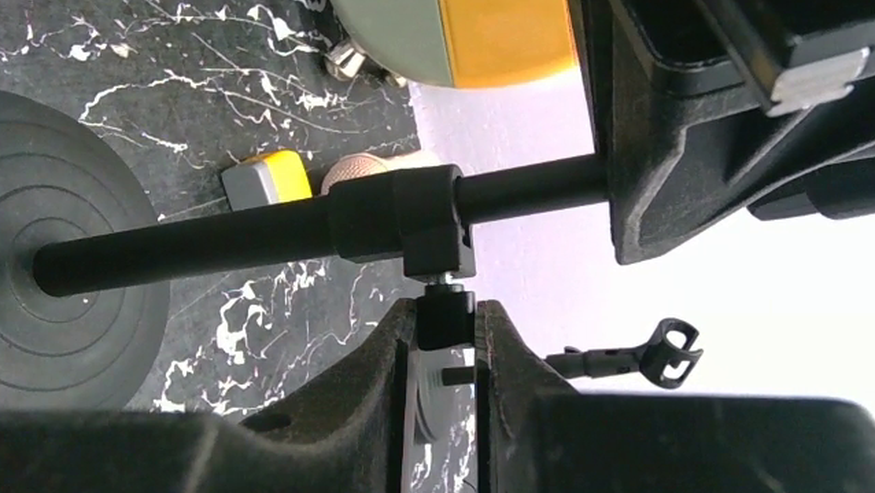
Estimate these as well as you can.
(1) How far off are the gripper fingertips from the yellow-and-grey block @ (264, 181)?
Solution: 7.0 inches.
